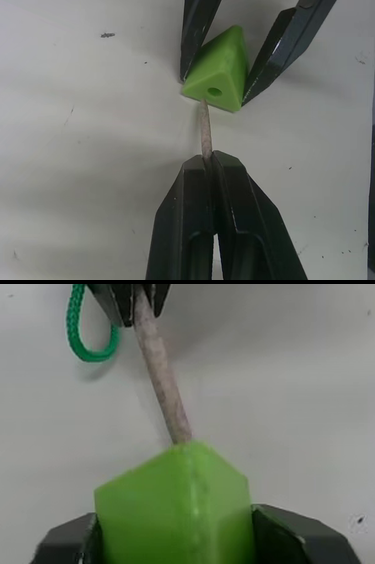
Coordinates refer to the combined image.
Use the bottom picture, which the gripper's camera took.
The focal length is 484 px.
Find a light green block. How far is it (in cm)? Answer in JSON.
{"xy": [173, 536], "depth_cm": 7.9}
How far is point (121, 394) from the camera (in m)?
0.11
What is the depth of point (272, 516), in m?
0.09
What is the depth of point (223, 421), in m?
0.11
